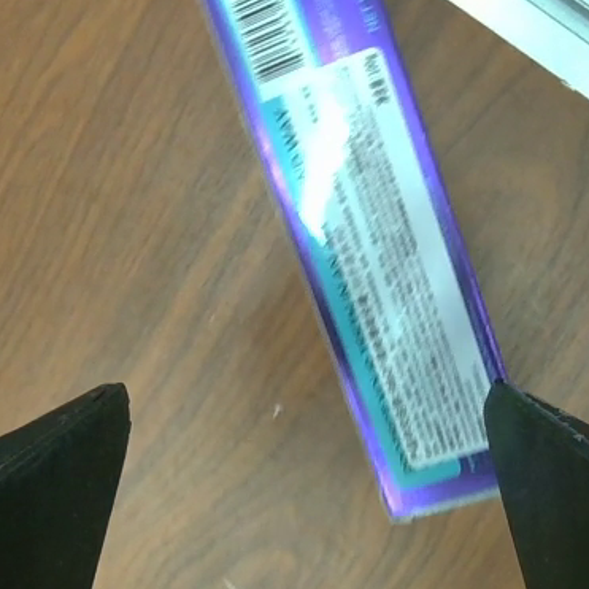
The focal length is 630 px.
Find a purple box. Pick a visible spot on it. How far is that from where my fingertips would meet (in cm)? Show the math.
Where the fingertips would meet: pixel (305, 397), depth ≈ 14.9 cm
Purple box: pixel (292, 2), depth ≈ 17.1 cm
Ahead = object depth - fingertip depth = 17.1 - 14.9 = 2.2 cm
Right of the fingertips ≈ -0.4 cm
Down from the fingertips ≈ -10.6 cm
Total distance = √(ahead² + right² + down²) = √(2.2² + (-0.4)² + (-10.6)²) = 10.8 cm
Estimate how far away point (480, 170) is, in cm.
21.4
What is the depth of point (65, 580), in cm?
11.3
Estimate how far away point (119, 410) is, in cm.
14.6
